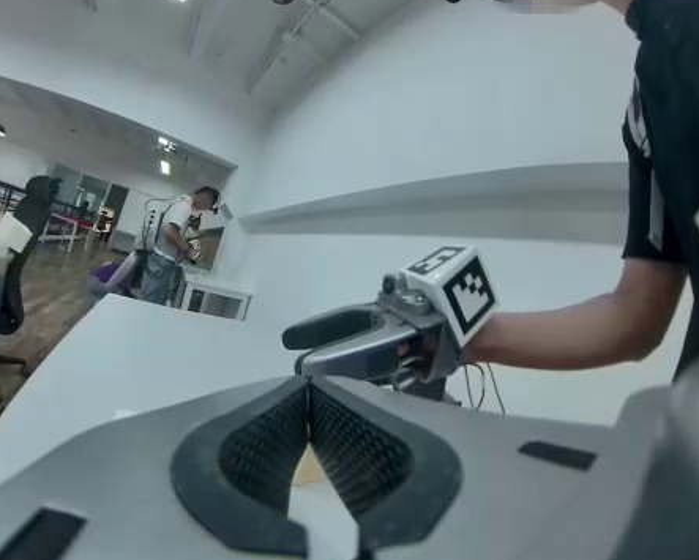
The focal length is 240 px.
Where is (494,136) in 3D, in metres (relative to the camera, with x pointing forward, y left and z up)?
(0.647, -0.483, 0.440)

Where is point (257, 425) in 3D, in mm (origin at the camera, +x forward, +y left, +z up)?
(72, 29, -51)

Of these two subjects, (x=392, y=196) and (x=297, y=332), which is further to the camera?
(x=392, y=196)

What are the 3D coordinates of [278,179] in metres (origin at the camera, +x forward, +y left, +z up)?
(1.855, 0.591, 0.868)

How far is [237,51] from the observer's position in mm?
1805

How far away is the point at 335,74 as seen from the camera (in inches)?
62.05

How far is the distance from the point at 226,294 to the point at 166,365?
59.15 inches

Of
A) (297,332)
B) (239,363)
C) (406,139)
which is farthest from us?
(406,139)

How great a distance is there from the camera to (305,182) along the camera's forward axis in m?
1.479

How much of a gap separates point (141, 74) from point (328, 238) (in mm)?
2974

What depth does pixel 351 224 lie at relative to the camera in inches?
51.04

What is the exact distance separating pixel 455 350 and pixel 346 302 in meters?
1.004

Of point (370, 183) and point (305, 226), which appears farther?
point (305, 226)

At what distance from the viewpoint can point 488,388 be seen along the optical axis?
0.690 meters

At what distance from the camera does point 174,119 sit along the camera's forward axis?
1870 millimetres

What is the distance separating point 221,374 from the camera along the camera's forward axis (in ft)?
1.717

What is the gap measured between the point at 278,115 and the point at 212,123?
0.829 m

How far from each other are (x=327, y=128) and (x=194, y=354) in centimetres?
155.9

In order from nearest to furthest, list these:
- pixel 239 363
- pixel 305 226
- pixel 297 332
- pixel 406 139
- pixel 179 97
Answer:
pixel 297 332 → pixel 239 363 → pixel 406 139 → pixel 305 226 → pixel 179 97

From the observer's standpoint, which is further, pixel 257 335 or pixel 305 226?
pixel 305 226

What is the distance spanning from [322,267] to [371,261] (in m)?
0.370

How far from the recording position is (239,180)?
2.543 metres

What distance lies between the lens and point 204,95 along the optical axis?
79.38 inches
